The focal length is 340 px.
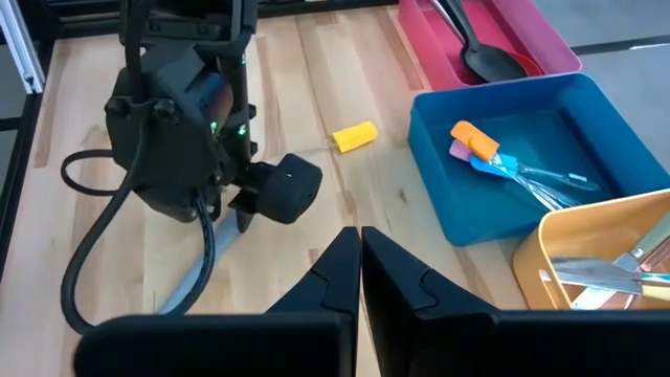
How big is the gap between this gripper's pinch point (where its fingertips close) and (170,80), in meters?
0.15

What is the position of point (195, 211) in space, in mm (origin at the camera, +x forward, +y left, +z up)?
(267, 109, -20)

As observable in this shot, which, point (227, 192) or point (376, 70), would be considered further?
point (376, 70)

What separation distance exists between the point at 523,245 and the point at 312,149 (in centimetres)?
27.1

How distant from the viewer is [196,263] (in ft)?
1.20

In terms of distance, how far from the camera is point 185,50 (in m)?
0.21

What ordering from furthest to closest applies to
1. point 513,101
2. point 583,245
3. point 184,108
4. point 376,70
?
point 376,70, point 513,101, point 583,245, point 184,108

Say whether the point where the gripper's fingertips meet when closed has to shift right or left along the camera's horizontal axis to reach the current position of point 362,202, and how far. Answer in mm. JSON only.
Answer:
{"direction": "right", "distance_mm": 25}

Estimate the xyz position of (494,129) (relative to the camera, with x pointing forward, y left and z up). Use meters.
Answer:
(0.479, -0.228, 0.080)

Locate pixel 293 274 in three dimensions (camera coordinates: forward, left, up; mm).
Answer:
(370, 43, -96)

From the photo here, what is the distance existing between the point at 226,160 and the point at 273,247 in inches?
5.13

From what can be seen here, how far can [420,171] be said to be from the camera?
0.44 meters

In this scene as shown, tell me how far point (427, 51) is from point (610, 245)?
1.133 feet

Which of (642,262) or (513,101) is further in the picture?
(513,101)

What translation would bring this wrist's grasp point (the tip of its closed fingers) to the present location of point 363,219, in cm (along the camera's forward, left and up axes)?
(29.6, -2.5, -2.1)

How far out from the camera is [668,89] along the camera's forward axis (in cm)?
177.9

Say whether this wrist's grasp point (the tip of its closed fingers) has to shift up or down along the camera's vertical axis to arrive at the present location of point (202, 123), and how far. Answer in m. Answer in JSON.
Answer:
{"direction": "up", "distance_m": 0.055}

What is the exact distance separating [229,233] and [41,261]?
201 mm

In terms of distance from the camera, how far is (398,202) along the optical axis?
1.373 ft

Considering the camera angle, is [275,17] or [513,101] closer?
[513,101]

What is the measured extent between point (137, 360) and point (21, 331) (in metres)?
0.43

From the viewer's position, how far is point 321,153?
1.466 ft

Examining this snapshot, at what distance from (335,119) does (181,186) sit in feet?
0.94

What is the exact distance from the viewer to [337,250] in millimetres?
86

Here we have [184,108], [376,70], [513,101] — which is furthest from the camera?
[376,70]

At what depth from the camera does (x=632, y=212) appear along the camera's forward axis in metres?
0.37

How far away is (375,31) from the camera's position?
57.0cm
